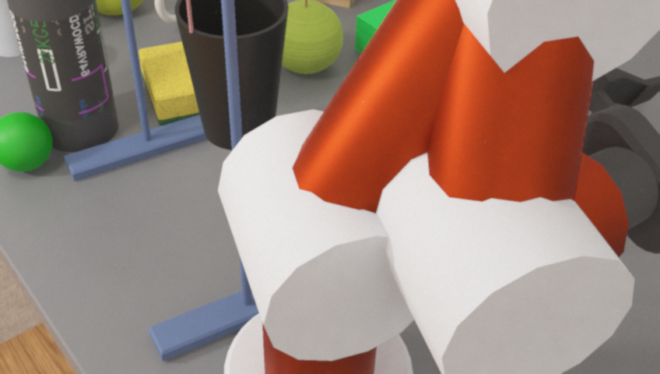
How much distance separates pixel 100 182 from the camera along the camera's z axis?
807 millimetres

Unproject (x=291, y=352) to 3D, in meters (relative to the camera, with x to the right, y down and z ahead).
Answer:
(-0.023, 0.097, 0.497)

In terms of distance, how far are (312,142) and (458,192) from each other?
3.90 inches

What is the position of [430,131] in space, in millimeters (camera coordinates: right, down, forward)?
(53, -29, 440)

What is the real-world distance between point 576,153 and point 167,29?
683 mm

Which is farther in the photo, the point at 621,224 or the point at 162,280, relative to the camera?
the point at 162,280

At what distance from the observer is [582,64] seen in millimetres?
409

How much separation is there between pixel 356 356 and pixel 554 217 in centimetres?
20.2

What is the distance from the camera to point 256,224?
19.19 inches

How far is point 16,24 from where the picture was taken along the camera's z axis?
0.75 metres

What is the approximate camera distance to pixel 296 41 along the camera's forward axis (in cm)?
89.3

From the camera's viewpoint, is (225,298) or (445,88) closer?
(445,88)

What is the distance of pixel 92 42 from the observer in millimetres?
775

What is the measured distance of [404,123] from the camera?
17.29 inches

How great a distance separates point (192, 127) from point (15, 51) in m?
0.26

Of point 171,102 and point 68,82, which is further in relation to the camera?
point 171,102

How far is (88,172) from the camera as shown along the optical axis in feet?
2.65
